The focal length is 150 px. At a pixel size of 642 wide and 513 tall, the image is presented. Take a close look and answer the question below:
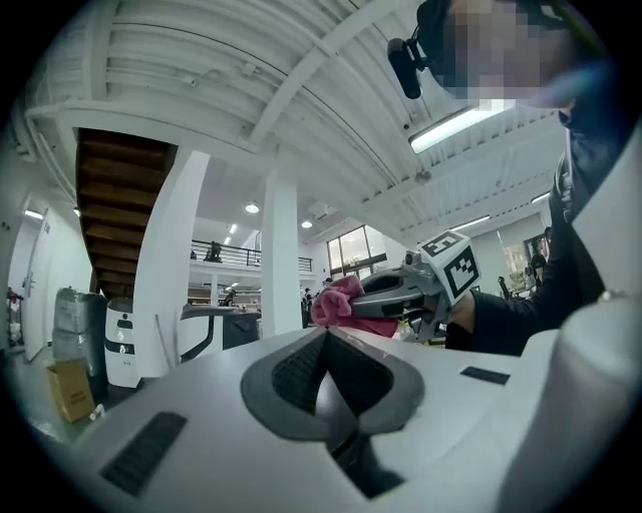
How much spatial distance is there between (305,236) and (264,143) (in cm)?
671.3

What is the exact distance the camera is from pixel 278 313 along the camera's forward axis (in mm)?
948

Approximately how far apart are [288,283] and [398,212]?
2.89 m

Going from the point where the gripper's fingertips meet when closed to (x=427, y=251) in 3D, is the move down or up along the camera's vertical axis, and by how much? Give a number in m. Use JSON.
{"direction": "up", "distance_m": 0.054}

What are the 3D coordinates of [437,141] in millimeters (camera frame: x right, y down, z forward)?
(1060, -1041, 1025)

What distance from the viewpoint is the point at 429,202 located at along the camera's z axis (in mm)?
2647

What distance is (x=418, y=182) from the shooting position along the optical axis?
5.048 ft

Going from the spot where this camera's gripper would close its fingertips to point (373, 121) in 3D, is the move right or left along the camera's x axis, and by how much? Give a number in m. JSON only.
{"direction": "right", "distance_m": 0.487}

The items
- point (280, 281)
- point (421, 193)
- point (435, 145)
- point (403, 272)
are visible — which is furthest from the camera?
point (421, 193)

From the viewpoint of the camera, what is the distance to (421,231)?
357.2cm

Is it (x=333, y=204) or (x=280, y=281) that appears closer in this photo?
(x=280, y=281)

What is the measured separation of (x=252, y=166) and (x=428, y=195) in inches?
115.12

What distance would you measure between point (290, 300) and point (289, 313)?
92 mm

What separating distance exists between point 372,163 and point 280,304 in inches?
76.59

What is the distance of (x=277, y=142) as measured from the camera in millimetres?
1379

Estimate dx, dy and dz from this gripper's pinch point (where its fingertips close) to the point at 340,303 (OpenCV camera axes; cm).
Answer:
(1.4, 1.6, 9.0)

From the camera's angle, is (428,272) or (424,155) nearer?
(428,272)

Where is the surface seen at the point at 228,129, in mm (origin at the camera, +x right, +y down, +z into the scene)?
(-866, -1109, 997)

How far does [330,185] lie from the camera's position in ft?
6.32

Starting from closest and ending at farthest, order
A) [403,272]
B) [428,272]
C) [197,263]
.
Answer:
[428,272], [403,272], [197,263]

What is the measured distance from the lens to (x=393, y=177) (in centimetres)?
200.9

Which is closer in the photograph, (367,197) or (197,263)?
(367,197)

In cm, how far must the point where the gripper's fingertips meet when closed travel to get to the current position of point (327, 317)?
10.4

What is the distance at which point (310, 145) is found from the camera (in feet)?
4.81

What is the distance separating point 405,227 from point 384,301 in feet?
13.72

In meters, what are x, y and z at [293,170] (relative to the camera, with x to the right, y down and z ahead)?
(-0.327, -0.862, 1.462)

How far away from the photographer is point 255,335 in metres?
1.19
